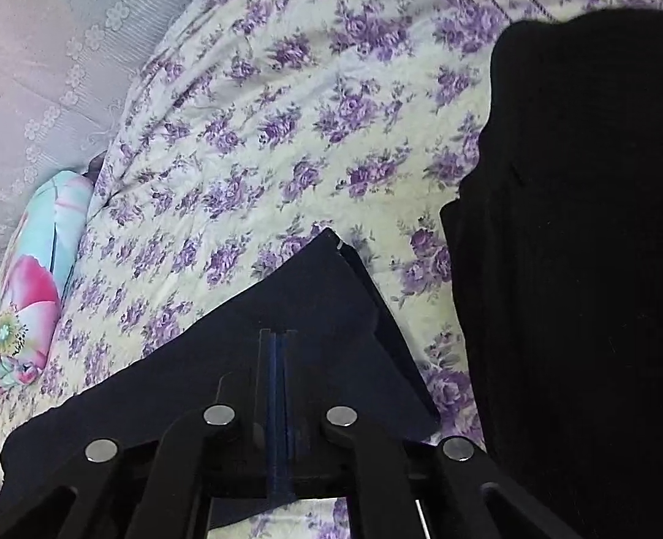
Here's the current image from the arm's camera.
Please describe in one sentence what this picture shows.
A black gripper is positioned above dark pieces of fabric lying on a pale sheet with a purple floral pattern, with a colourful pillow-like item at the left.
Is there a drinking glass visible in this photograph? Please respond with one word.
No
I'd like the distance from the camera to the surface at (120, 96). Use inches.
approximately 20.8 inches
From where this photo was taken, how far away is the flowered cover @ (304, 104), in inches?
approximately 14.7 inches
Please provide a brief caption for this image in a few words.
Dark fabrics on a purple floral sheet
